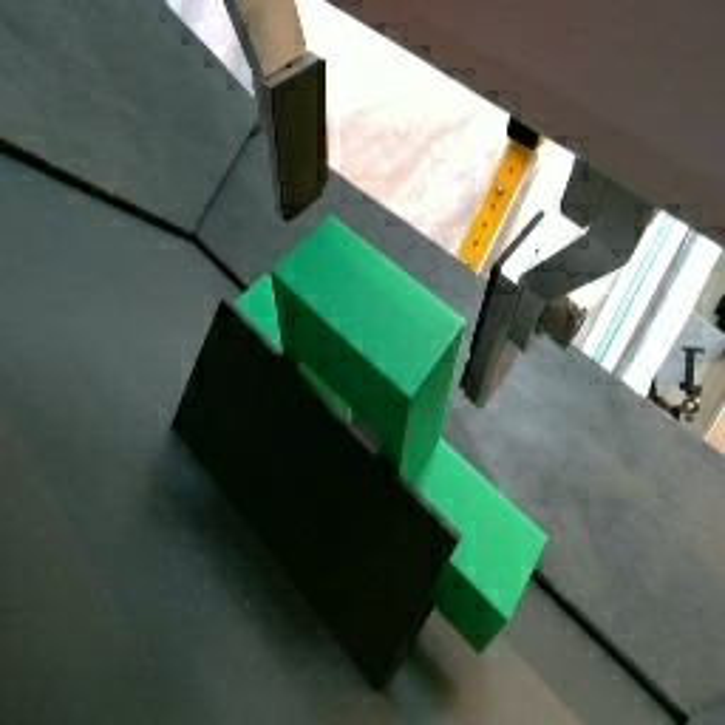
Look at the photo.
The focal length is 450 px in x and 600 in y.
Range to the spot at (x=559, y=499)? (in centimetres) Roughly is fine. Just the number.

37

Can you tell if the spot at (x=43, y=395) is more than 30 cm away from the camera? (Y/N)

N

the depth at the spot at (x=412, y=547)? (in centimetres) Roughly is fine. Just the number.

15

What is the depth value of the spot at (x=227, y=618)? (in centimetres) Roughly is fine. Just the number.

13

